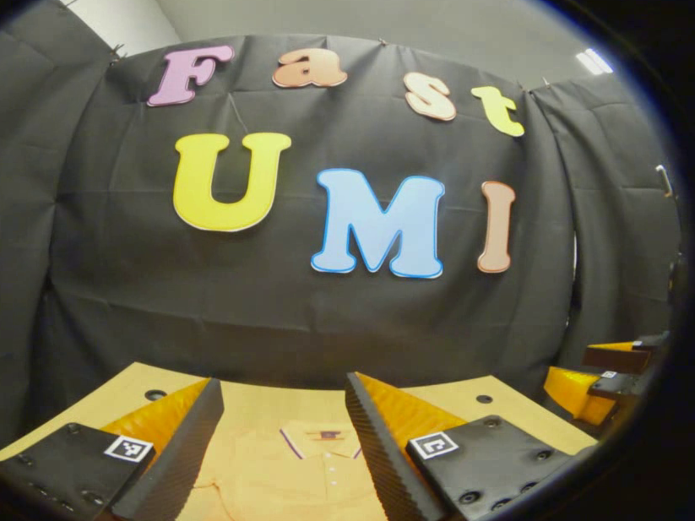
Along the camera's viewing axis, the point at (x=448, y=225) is 597 mm out.
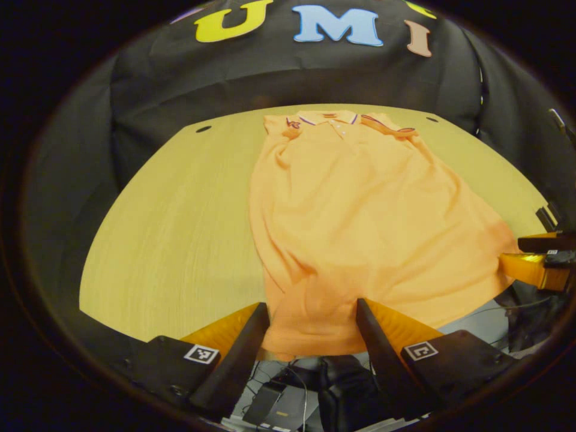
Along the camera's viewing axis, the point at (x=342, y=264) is 166 mm out.
